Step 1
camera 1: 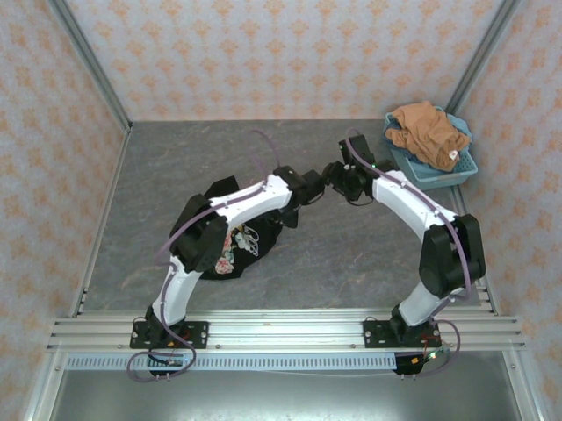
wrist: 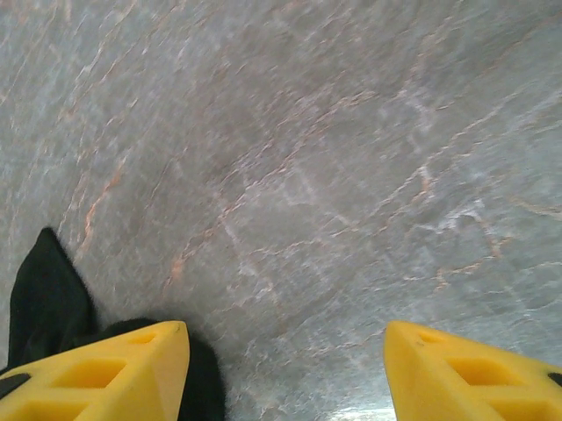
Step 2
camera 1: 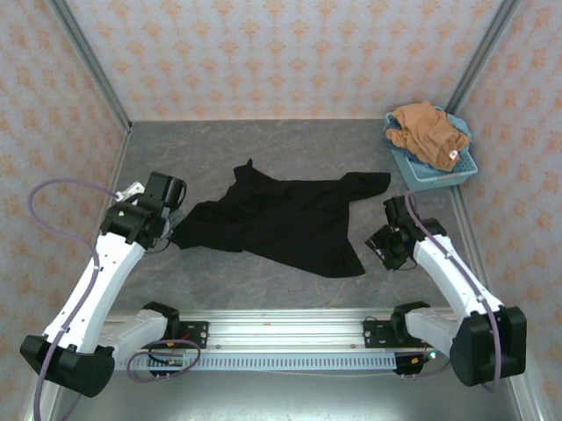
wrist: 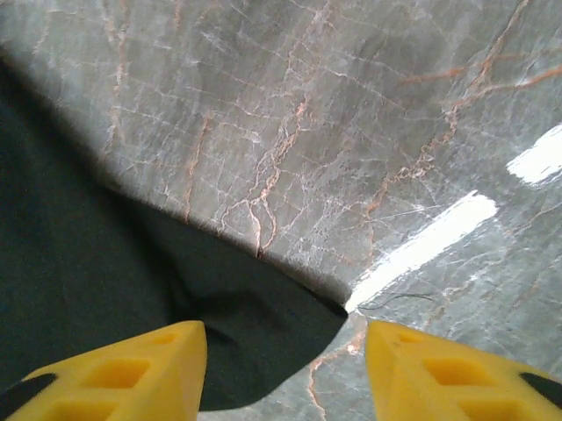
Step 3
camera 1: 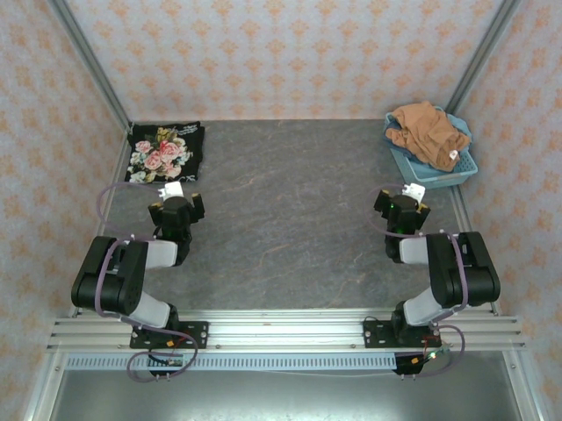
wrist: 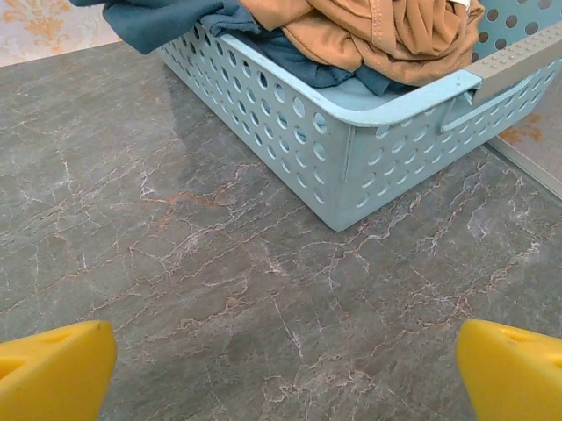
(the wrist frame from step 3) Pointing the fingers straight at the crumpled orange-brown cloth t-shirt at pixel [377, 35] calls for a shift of 55 mm to the right and 76 mm up.
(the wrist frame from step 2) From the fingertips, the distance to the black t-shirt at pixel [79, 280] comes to 164 mm.
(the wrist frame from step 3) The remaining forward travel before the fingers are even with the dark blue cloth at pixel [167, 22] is 142 mm.
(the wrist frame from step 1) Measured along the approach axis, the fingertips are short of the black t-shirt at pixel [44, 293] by 197 mm.
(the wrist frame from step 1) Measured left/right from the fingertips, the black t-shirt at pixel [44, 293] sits 239 mm to the left.
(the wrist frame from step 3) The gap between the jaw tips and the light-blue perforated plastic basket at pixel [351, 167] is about 81 mm.
